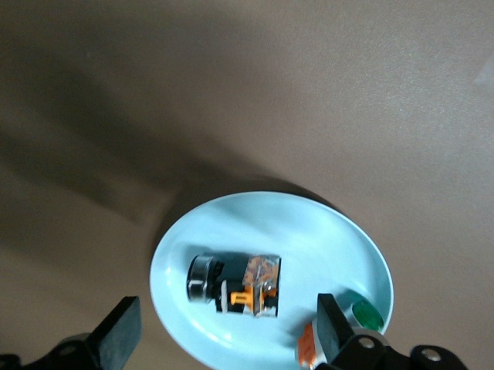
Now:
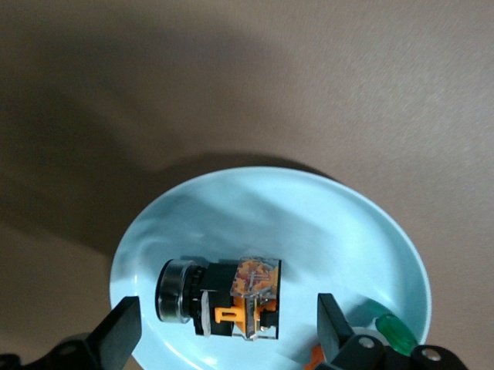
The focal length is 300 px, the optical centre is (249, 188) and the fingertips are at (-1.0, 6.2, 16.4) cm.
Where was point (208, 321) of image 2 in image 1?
[225, 302]
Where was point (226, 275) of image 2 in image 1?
[239, 269]
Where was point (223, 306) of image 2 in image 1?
[237, 291]
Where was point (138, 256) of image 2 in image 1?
[171, 252]
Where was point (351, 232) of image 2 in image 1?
[335, 238]
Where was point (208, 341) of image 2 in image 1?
[225, 318]
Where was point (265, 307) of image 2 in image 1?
[268, 294]
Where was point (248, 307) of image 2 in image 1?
[255, 294]
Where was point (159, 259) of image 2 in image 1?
[187, 254]
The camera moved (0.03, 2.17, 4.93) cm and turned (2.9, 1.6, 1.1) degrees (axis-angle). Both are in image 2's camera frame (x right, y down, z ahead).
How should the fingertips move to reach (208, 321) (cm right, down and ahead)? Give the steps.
In image 1: (225, 302)
Lens distortion: small
Corrected for the turn = (225, 302) rotated by (-2.9, -1.6, -1.1) degrees = (218, 321)
Shift in x = 218 - 208 = 10 px
Pixels from centre = 218 - 249 = -31 px
Depth = (focal length * move right - pixels from centre * move ahead) / shift = (300 * 0.03 - (-31) * 4.93) / 10 = (9 - (-152.83)) / 10 = 161.83 / 10 = 16.2 cm
Right of the camera = (x - centre x) * depth / focal length = (208 - 249) * 16.2 / 300 = -2.2 cm
Down from the camera = (y - centre y) * depth / focal length = (321 - 188) * 16.2 / 300 = 7.2 cm
Offset = (right, down, depth) - fingertips = (-2.2, 7.2, 16.2) - (-1.0, 6.2, 16.4) = (-1.2, 1.0, -0.2) cm
Between the fingers? maybe
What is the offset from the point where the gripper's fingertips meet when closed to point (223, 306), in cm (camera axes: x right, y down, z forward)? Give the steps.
In image 1: (237, 291)
Lens distortion: small
Corrected for the turn = (237, 291) rotated by (-2.9, -1.6, -1.1) degrees = (230, 309)
Shift in x = 230 - 223 = 7 px, too small to triangulate
Estimated depth ~ 15.2 cm
Right of the camera = (x - centre x) * depth / focal length = (223 - 249) * 15.2 / 300 = -1.3 cm
Down from the camera = (y - centre y) * depth / focal length = (306 - 188) * 15.2 / 300 = 6.0 cm
Offset = (right, down, depth) - fingertips = (-1.3, 6.0, 15.2) - (-1.0, 6.2, 16.4) = (-0.3, -0.2, -1.2) cm
Between the fingers? yes
